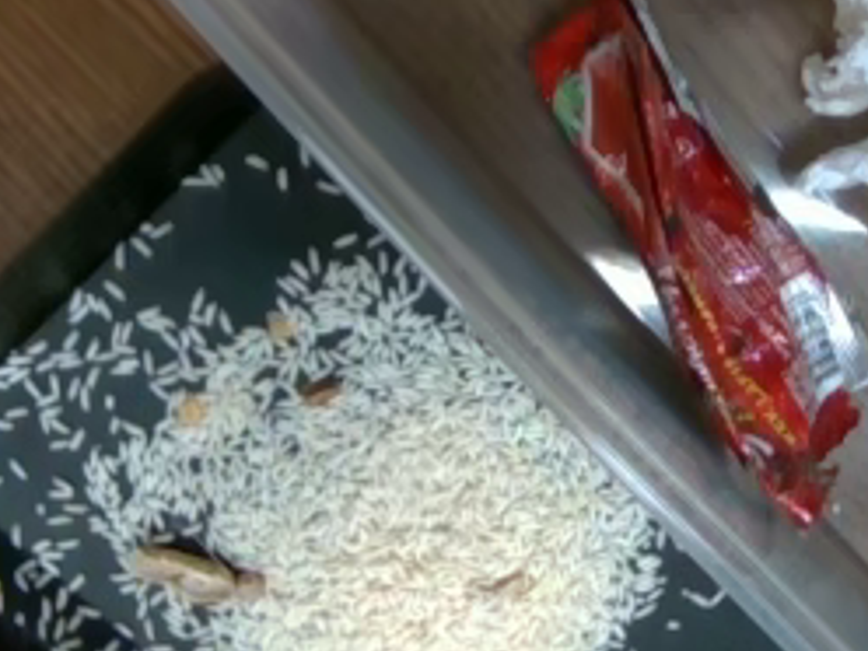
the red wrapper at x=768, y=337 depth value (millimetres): 290
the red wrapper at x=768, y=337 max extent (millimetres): 132
